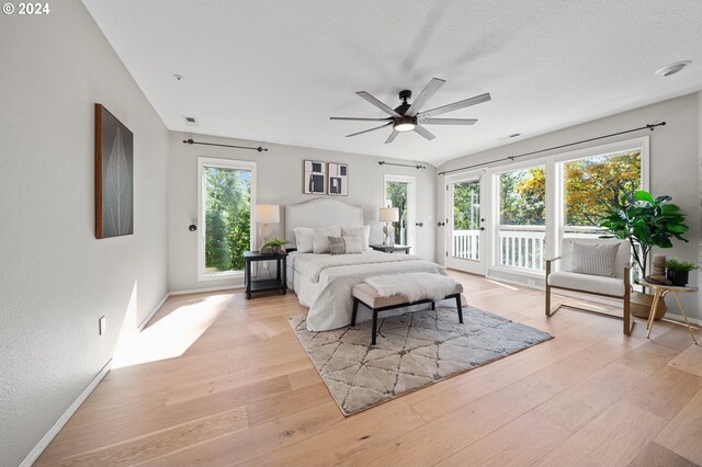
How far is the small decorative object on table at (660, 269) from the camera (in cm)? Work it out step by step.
Edges: (658, 254), (658, 284)
True size ≈ 31.2 cm
Size in pixels = 284 - 254 = 30 px
Focal length ≈ 260 px
Depth = focal length · true size / size in pixels = 260 · 31.2 / 30 = 270.4 cm
